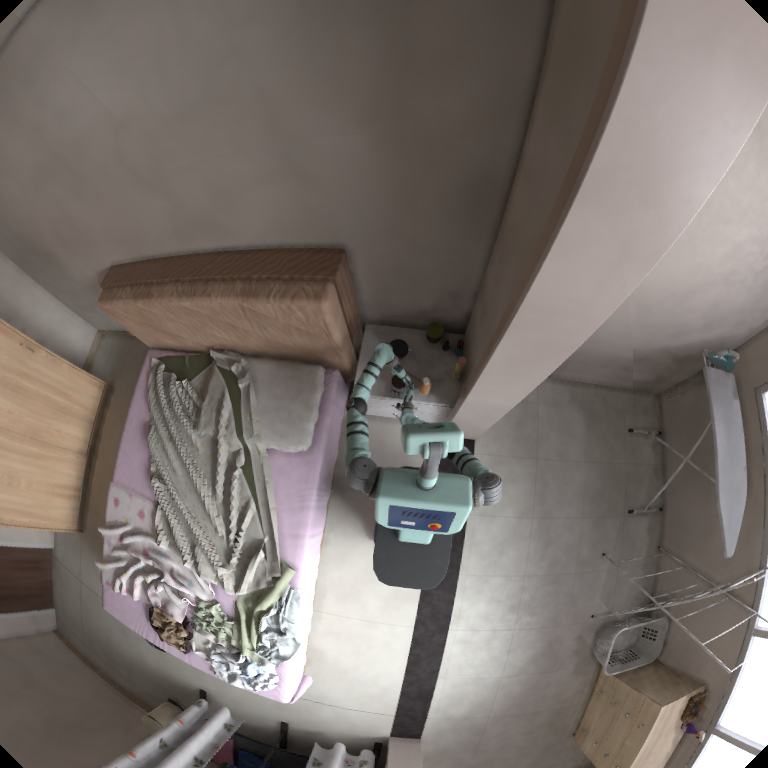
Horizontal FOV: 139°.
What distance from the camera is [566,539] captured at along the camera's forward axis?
5.635ft

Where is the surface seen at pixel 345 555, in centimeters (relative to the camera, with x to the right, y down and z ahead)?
(-24.2, 107.8, 178.8)

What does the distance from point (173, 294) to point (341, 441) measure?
4.433 feet

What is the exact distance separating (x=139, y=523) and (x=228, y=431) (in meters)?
0.918

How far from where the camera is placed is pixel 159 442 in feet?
5.223

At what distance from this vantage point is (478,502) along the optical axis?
40.42 inches

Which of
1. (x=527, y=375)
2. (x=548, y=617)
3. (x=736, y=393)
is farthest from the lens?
(x=548, y=617)

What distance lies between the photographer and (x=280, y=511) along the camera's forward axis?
1.452m

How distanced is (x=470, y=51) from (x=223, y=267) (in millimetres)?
1289

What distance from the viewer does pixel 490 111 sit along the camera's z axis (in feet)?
1.983

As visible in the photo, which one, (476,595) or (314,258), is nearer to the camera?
(314,258)

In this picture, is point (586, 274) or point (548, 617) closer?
point (586, 274)

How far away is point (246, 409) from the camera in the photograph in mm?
1576

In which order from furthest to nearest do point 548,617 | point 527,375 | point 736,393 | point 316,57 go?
point 548,617, point 736,393, point 527,375, point 316,57

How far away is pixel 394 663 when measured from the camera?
149.9 cm

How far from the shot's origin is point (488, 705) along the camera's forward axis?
1.305 meters

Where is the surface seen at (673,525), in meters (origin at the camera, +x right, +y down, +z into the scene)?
(2.186, 1.069, 1.513)

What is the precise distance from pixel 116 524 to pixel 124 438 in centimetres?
59.0

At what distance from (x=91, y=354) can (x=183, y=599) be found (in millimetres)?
2860

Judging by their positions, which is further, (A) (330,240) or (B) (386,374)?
(B) (386,374)

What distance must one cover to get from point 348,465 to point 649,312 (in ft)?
5.323

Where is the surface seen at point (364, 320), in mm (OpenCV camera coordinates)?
(-113, -368, 1811)

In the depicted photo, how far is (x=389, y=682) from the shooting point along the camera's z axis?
1.442m
